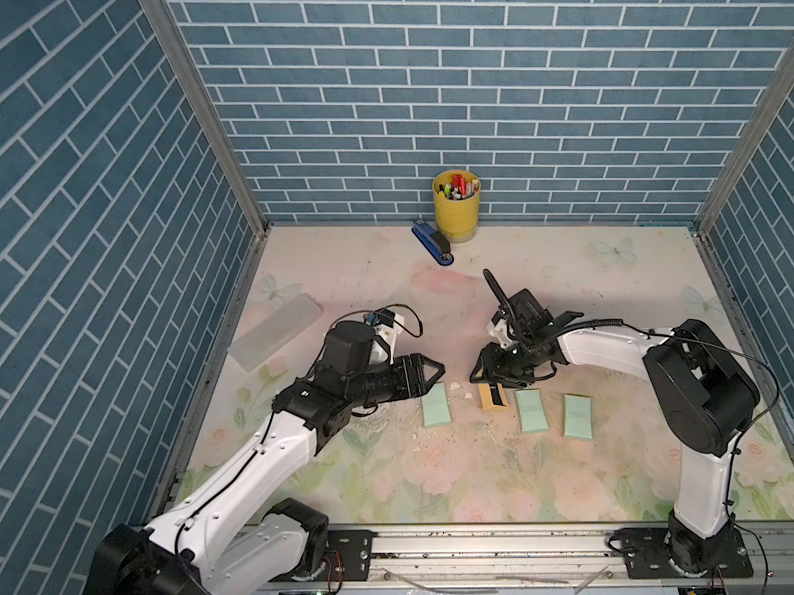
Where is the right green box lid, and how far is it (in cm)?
(577, 409), 89.1 cm
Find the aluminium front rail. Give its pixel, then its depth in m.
(426, 583), 0.734 m
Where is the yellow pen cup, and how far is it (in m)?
(457, 192), 1.146 m
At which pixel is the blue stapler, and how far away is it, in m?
(437, 245), 1.134 m
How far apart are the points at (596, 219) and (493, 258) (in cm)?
32.2
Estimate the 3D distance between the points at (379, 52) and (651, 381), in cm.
77.1
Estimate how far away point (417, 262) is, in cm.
116.1
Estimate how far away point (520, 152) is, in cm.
110.2
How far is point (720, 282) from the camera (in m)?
1.181
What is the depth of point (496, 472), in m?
0.840
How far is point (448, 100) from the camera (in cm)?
99.3
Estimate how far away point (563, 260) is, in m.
1.182
